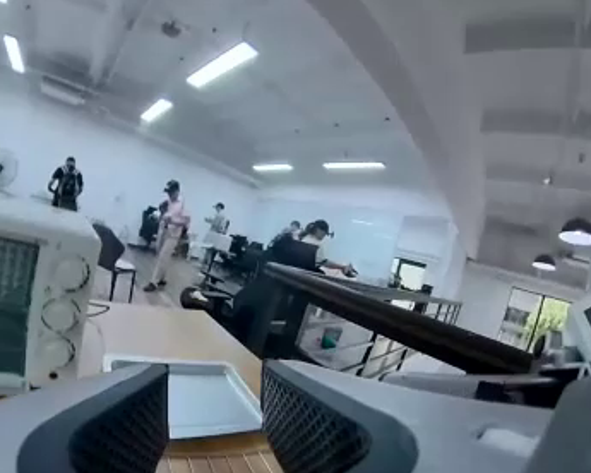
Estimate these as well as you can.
Q1. Can you tell if the surface at x=254, y=50 is more than 5ft away from the camera? Write 1 for yes and 0 for no.
A1. 1

Q2. Distance of the surface at x=273, y=256 from the lens?
A2. Somewhere near 6.0ft.

Q3. From the viewpoint of this shot, is the surface at x=208, y=434 under 2ft away? Write 1 for yes and 0 for no.
A3. 1

Q4. What depth does the camera see the surface at x=425, y=127 at?
A4. Maybe 6.0ft.

